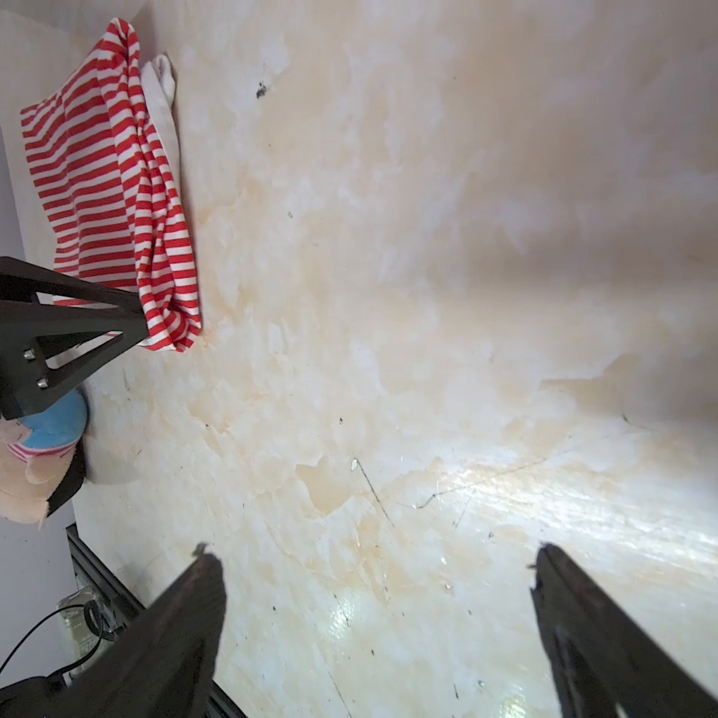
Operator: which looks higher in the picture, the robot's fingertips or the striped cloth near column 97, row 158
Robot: The striped cloth near column 97, row 158
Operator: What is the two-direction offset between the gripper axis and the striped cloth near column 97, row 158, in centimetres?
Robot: 21.6 cm left, 7.2 cm up
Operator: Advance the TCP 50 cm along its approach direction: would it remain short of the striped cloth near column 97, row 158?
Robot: No
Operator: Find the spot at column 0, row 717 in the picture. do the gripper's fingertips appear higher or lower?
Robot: Higher
